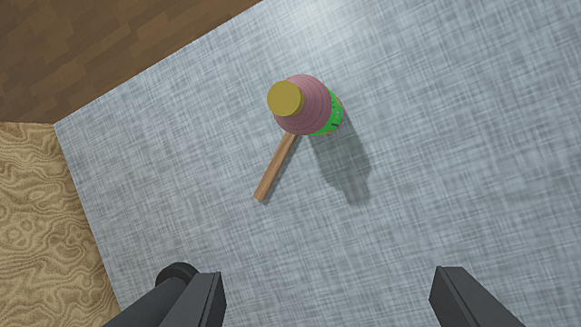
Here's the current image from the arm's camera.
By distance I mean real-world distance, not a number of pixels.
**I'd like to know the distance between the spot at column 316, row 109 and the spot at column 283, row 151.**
152 millimeters

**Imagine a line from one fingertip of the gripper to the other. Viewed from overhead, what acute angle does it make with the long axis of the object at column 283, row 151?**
60 deg

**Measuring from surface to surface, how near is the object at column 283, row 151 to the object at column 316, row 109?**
9 millimeters

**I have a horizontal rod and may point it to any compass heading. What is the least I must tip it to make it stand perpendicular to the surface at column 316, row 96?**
27 deg

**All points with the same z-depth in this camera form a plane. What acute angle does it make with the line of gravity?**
73 deg

